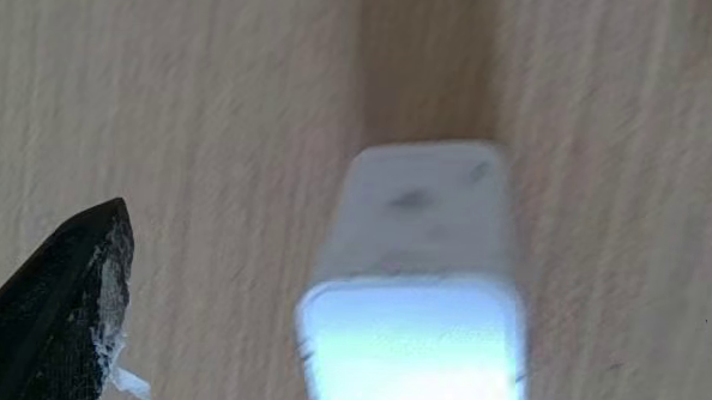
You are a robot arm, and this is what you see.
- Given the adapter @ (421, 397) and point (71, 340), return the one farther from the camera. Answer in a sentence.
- Between the adapter @ (421, 397) and point (71, 340), the greater distance from the camera belongs to the adapter @ (421, 397).
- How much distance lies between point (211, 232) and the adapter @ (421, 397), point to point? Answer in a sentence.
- The adapter @ (421, 397) lies at a distance from point (211, 232) of about 93 mm.
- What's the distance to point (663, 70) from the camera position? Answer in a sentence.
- The camera sees point (663, 70) at a depth of 176 mm.
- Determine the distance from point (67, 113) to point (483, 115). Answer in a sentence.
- Measured point to point, point (67, 113) and point (483, 115) are 106 mm apart.
